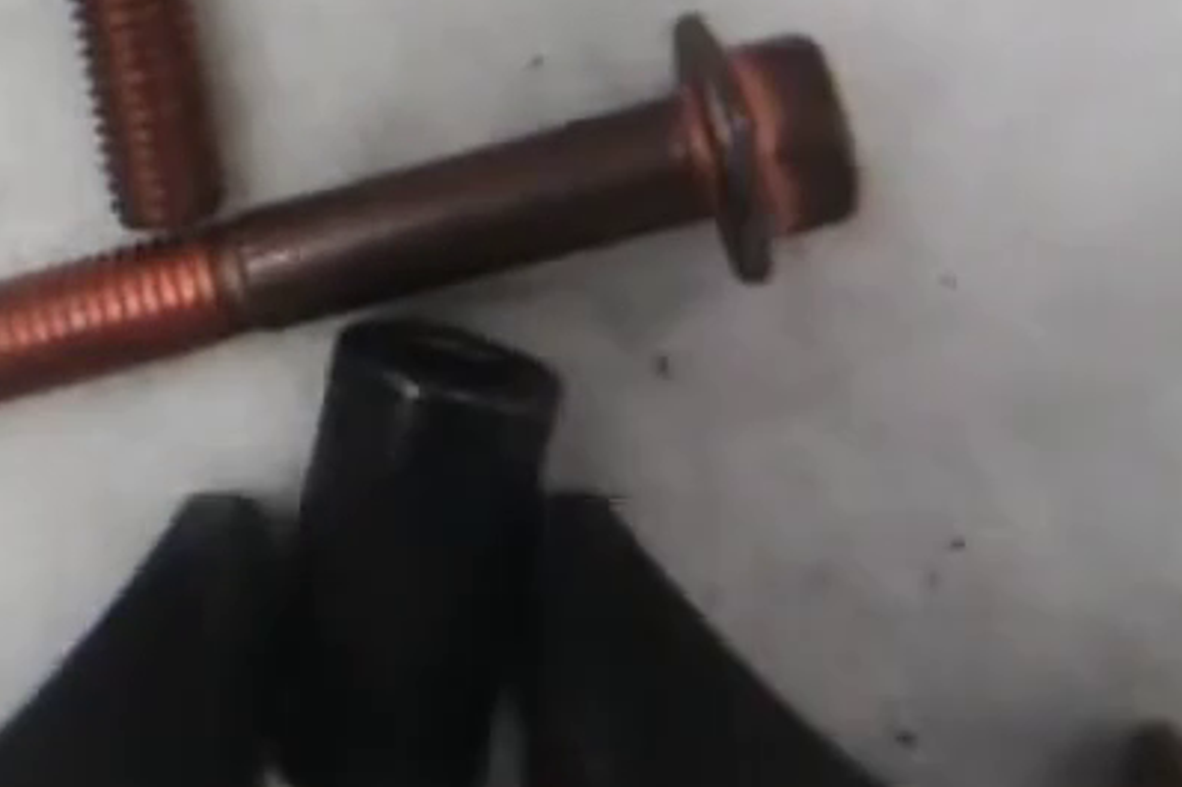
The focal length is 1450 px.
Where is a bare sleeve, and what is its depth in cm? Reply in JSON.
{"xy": [426, 441], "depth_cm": 10.2}
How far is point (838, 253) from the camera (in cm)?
11.8
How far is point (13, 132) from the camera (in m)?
0.117
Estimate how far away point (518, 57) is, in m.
0.116
